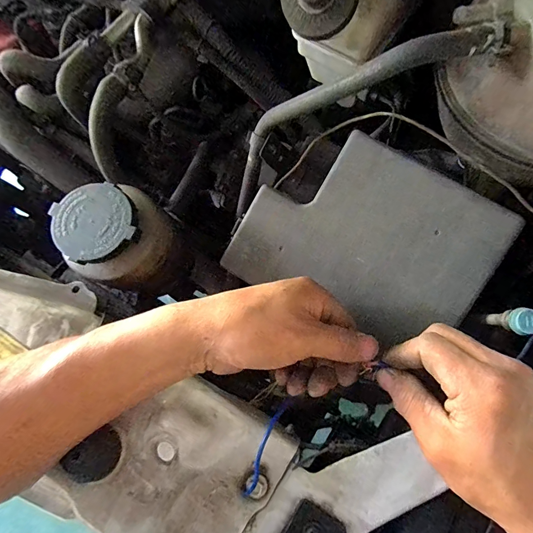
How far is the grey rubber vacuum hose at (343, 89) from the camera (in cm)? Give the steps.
Edge pixels: (235, 209), (491, 29)
True size ≈ 28.4 cm
Apparent size = √((491 - 235)² + (209 - 29)²) = 313 px
Focal length ≈ 350 px
Distance from the camera = focal length · true size / apparent size = 350 · 28.4 / 313 = 31.8 cm
